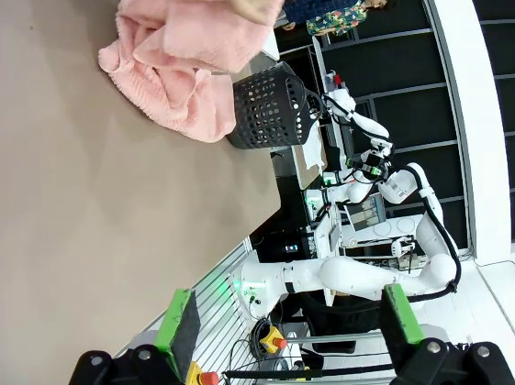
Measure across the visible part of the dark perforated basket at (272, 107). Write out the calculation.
Real size ≈ 22.8 cm
Edges: (270, 147), (277, 64)
Size in pixels = √((277 − 270)² + (147 − 64)²) = 83 px
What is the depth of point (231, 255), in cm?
111.2
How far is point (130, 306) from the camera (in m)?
0.46
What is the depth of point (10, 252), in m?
0.28
